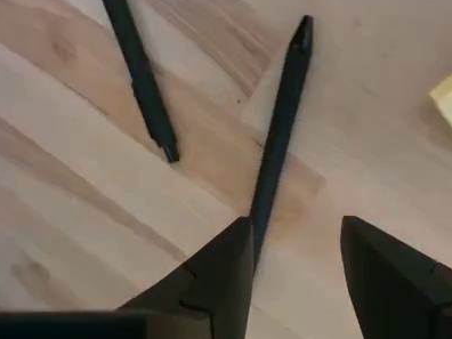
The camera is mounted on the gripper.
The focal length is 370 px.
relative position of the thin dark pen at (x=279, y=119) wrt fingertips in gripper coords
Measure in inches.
left 0.3, up 0.8 and forward 2.4
